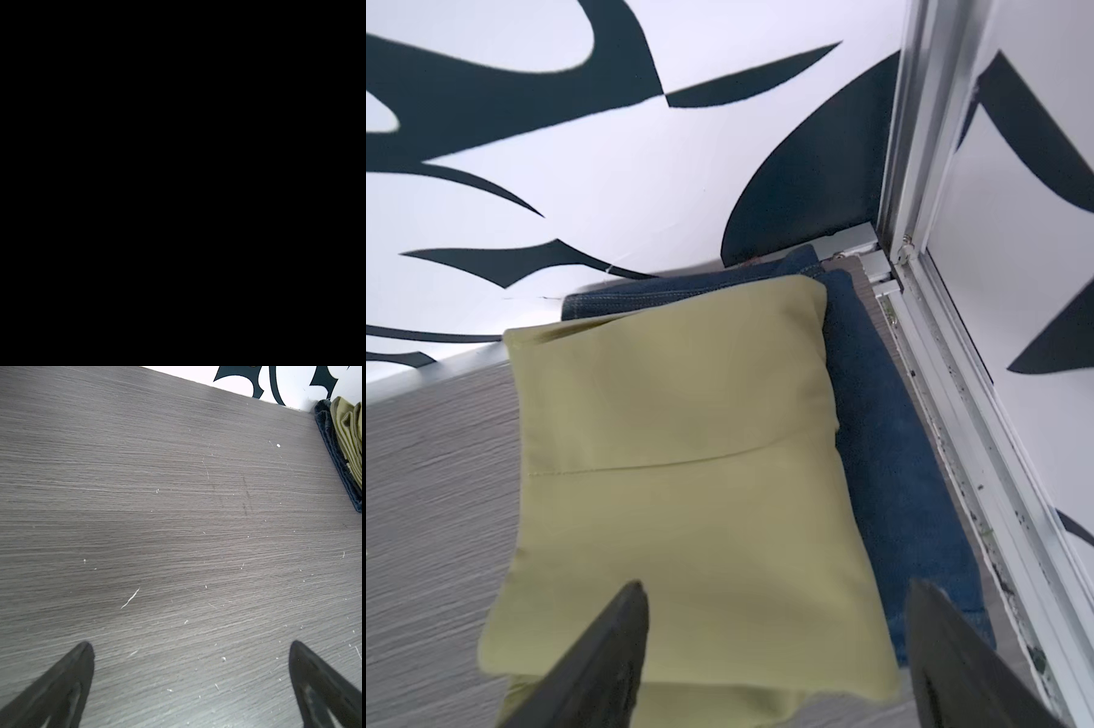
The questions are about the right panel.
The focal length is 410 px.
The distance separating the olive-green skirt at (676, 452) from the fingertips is 13 centimeters.
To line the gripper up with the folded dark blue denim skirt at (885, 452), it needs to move 6 centimeters right.
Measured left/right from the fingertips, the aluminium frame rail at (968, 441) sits 14 centimeters right.
